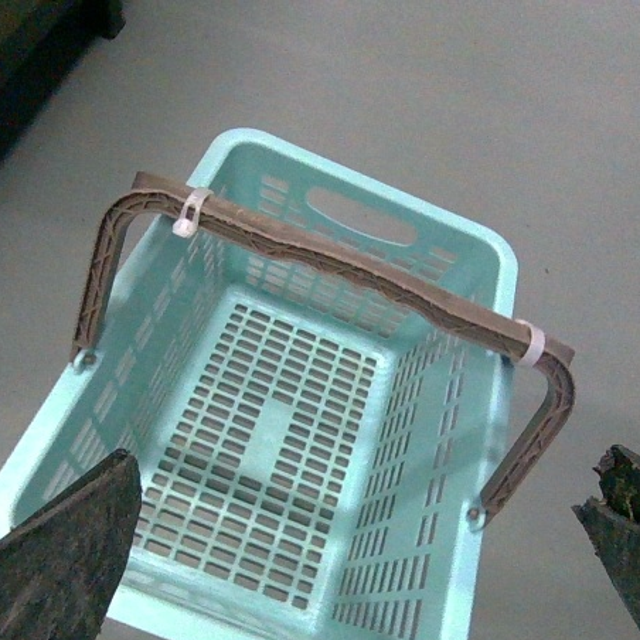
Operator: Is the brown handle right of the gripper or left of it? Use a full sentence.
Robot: Relative to the end effector, the brown handle falls on the left.
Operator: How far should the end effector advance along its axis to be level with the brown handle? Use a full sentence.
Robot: The approach-axis offset between the TCP and the brown handle is 207 millimetres.
